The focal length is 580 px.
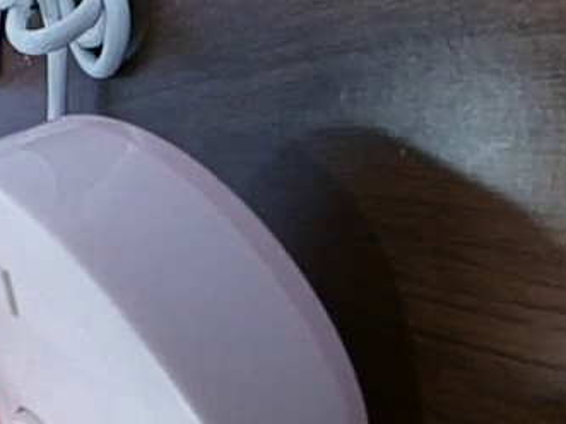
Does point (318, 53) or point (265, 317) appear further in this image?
point (318, 53)

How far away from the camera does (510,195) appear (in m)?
0.079

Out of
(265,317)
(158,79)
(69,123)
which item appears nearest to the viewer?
(265,317)

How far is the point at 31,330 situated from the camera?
0.074 meters

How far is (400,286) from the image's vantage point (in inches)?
3.79

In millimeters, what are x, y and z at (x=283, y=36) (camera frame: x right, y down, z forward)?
(-1, -36, 117)

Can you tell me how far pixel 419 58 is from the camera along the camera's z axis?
91 mm

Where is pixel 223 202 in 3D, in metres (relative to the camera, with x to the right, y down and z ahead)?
(-0.008, -0.001, 0.077)

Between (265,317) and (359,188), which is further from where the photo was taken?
(359,188)

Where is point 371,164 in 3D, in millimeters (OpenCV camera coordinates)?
(15, -8, 100)

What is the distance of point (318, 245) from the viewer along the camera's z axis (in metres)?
0.112

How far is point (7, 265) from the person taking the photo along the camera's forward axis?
0.235 feet

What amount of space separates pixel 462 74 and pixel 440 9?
12 mm

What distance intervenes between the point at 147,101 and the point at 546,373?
5.15 inches

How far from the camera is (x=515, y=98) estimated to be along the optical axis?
3.07 inches

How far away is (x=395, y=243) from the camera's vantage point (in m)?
0.097

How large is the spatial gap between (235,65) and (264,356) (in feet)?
0.268

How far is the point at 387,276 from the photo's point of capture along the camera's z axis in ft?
0.323

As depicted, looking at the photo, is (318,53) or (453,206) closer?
(453,206)

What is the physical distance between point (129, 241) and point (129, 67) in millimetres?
123

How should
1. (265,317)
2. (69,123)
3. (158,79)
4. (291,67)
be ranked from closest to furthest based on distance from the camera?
(265,317)
(69,123)
(291,67)
(158,79)

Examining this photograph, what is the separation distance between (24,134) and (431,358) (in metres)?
0.075

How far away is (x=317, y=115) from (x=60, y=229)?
2.36 inches
